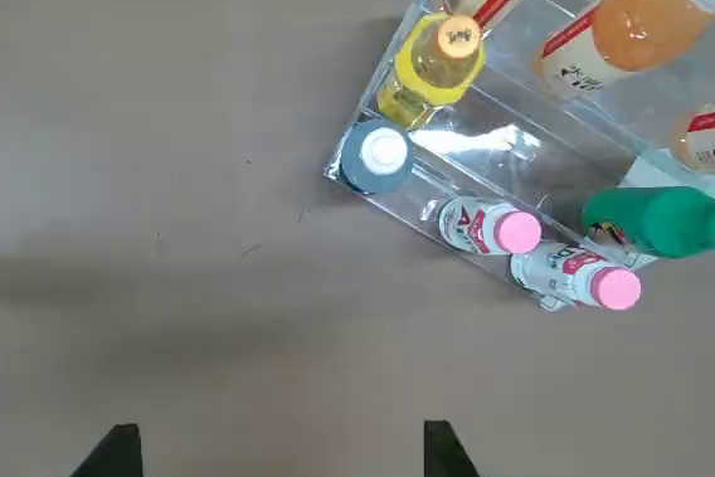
Q: If you scanned the image starting at its left edge, which would you reach last, the green bottle at x=669, y=222 or the orange cap at x=458, y=32?
A: the green bottle
Q: If a detector's box slid from the green bottle at x=669, y=222 onto the orange cap at x=458, y=32 by mistake, did it slide left or right?
A: left
Q: If the photo is revealed on screen with an upward wipe, which of the orange cap at x=458, y=32 or the green bottle at x=669, y=222 shows up first?
A: the green bottle
